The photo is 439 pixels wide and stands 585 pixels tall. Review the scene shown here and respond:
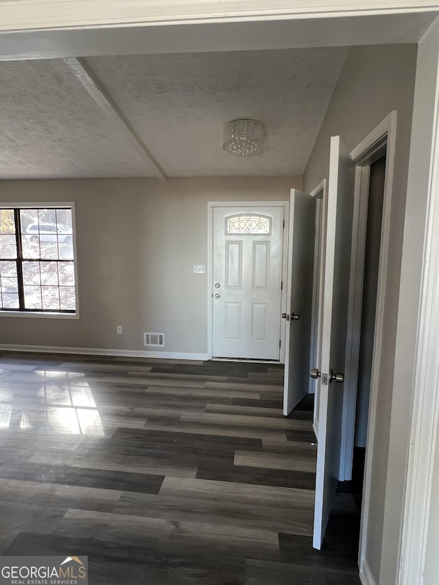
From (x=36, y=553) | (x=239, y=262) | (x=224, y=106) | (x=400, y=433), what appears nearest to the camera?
(x=400, y=433)

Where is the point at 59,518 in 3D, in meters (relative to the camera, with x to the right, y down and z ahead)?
(-0.88, 1.24, 1.70)

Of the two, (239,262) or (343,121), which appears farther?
(239,262)

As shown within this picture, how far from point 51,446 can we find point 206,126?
2926mm

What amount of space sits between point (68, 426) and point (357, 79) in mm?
3168

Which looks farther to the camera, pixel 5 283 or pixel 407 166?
pixel 5 283

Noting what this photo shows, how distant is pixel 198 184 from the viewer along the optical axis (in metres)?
3.92

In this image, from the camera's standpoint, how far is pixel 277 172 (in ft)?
12.1

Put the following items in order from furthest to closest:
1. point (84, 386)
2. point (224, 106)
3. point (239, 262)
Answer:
1. point (239, 262)
2. point (84, 386)
3. point (224, 106)

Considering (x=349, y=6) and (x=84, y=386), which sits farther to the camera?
(x=84, y=386)

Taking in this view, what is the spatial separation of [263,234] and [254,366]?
1.68 meters

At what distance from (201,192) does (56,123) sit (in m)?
1.71

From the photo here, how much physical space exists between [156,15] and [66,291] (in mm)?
4166

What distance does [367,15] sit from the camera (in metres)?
0.76

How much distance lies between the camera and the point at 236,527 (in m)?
1.64

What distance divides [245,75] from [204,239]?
6.87ft

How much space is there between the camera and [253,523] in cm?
166

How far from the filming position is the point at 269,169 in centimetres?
360

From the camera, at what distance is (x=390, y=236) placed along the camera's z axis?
1.24 metres

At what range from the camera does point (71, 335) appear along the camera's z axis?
14.3 feet

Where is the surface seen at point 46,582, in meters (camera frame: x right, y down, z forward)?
(-0.77, 1.30, 1.38)

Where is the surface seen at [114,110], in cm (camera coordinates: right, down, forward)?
(-85, -146, 247)

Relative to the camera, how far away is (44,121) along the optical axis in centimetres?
272
